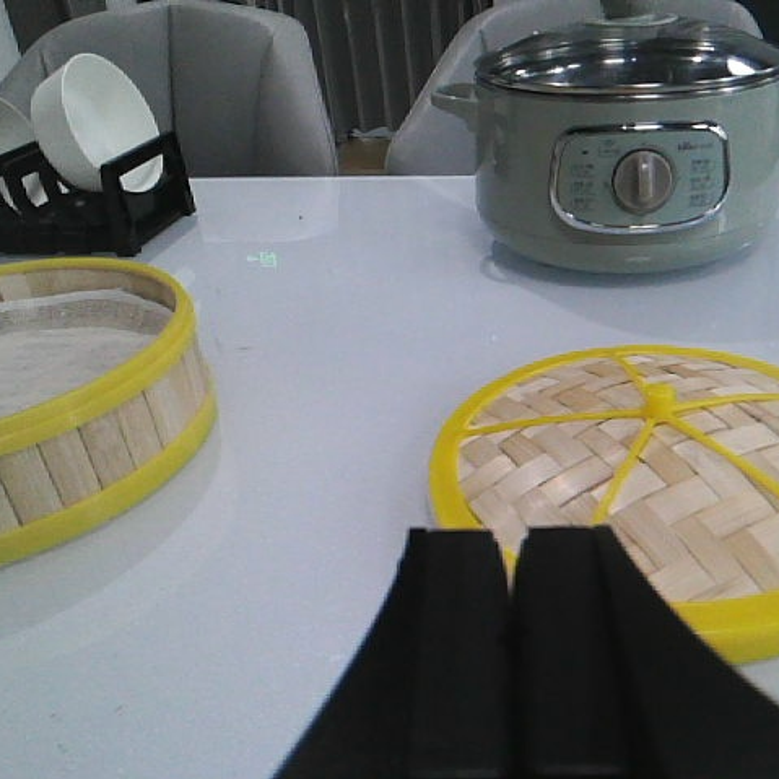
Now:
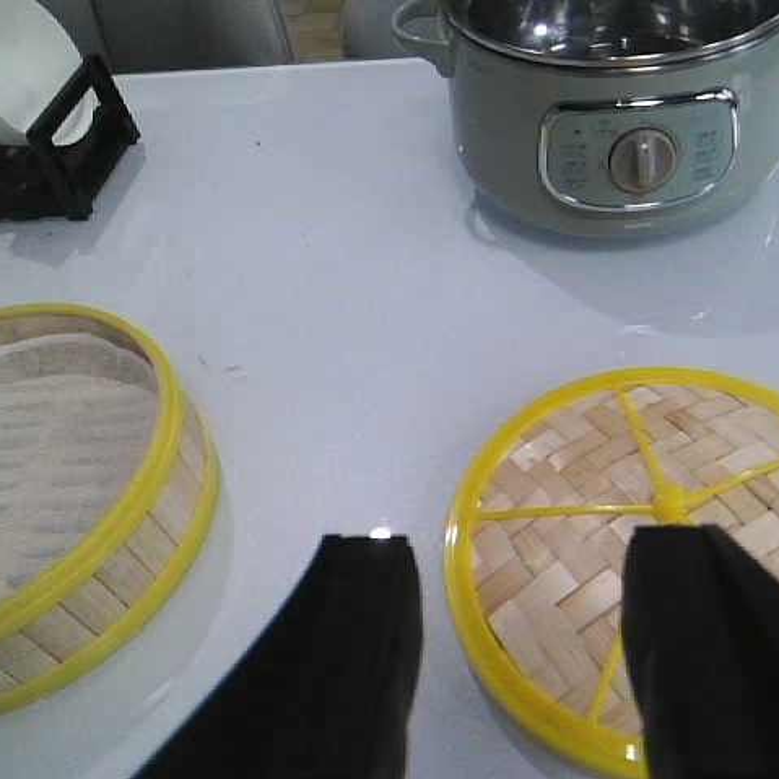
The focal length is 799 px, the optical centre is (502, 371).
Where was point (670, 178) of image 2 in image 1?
[668, 199]
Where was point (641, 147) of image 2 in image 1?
[642, 166]
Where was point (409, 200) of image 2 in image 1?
[430, 254]
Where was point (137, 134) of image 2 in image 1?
[193, 208]
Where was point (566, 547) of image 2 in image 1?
[554, 444]
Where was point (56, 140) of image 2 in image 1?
[123, 182]
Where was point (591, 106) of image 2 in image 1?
[598, 129]
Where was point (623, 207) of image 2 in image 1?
[626, 228]
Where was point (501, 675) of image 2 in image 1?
hidden
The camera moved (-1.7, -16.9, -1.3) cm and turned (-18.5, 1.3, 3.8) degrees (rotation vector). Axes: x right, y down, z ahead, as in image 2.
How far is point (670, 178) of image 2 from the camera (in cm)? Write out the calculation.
In image 1: (668, 199)
Lens distortion: small
With the camera's turn undone = (668, 199) rotated by (18.5, -1.3, -3.8) degrees = (648, -113)
Shift in y = -113 − 178 = -291 px
Pixels from centre = -113 − 371 = -484 px
Depth = (focal length × move down − pixels from centre × move ahead) ÷ shift = (799 × (-16.9) − (-484) × (-1.3)) ÷ (-291) = (-13503.1 − 629.2) ÷ (-291) = -14132.3 ÷ (-291) = 48.6 cm
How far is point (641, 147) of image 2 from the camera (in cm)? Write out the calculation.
In image 1: (642, 166)
Lens distortion: small
With the camera's turn undone = (642, 166) rotated by (18.5, -1.3, -3.8) degrees = (618, -154)
Shift in y = -154 − 147 = -301 px
Pixels from centre = -154 − 371 = -525 px
Depth = (focal length × move down − pixels from centre × move ahead) ÷ shift = (799 × (-16.9) − (-525) × (-1.3)) ÷ (-301) = (-13503.1 − 682.5) ÷ (-301) = -14185.6 ÷ (-301) = 47.1 cm
